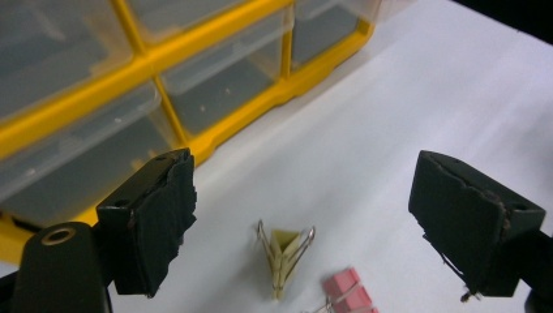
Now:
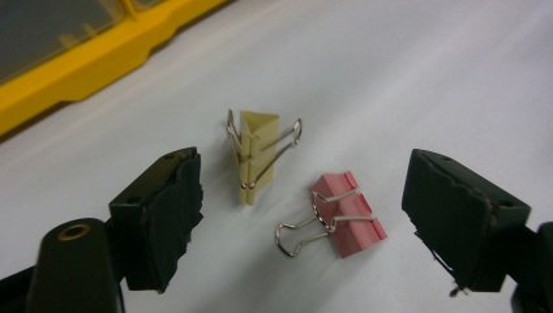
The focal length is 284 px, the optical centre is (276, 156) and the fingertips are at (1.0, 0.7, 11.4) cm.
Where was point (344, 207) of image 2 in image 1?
[350, 302]
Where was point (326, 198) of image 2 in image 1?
[337, 299]
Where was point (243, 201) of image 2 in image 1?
[273, 297]
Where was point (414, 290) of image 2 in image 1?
out of view
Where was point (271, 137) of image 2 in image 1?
[295, 249]
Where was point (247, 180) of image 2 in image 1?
[277, 284]
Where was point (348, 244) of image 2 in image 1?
out of view
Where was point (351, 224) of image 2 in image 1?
out of view
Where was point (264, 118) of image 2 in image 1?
[289, 235]
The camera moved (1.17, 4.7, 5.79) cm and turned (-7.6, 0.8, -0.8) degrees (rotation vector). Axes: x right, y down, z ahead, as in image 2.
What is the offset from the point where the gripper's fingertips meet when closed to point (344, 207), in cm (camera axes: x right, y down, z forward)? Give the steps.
In image 1: (350, 302)
Lens distortion: small
Without the rotation = (350, 302) rotated by (7.6, -0.8, 0.8) degrees = (340, 258)
Disparity in y = 258 - 207 = 51 px
Pixels from centre = 258 - 156 = 102 px
Depth = (focal length * move down - pixels from centre * move ahead) / disparity = (284 * 4.7 - 102 * 5.79) / 51 = (1334.8 - 590.58) / 51 = 744.22 / 51 = 14.6 cm
Right of the camera = (x - centre x) * depth / focal length = (344 - 276) * 14.6 / 284 = 3.5 cm
Down from the camera = (y - centre y) * depth / focal length = (207 - 156) * 14.6 / 284 = 2.6 cm
From the fingertips = (right, down, depth) - fingertips = (3.5, 2.6, 14.6) - (1.0, 0.7, 11.4) = (2.5, 1.9, 3.2) cm
If I closed now, would that point be between the fingertips? no
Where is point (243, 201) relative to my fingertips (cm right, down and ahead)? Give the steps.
In image 1: (273, 297)
Lens distortion: small
Without the rotation = (273, 297) rotated by (7.6, -0.8, 0.8) degrees = (268, 253)
Disparity in y = 253 - 201 = 52 px
Pixels from centre = 253 - 156 = 97 px
Depth = (focal length * move down - pixels from centre * move ahead) / disparity = (284 * 4.7 - 97 * 5.79) / 52 = (1334.8 - 561.63) / 52 = 773.17 / 52 = 14.9 cm
Right of the camera = (x - centre x) * depth / focal length = (243 - 276) * 14.9 / 284 = -1.7 cm
Down from the camera = (y - centre y) * depth / focal length = (201 - 156) * 14.9 / 284 = 2.4 cm
From the fingertips = (right, down, depth) - fingertips = (-1.7, 2.4, 14.9) - (1.0, 0.7, 11.4) = (-2.7, 1.7, 3.5) cm
If I closed now, would that point be between the fingertips? no
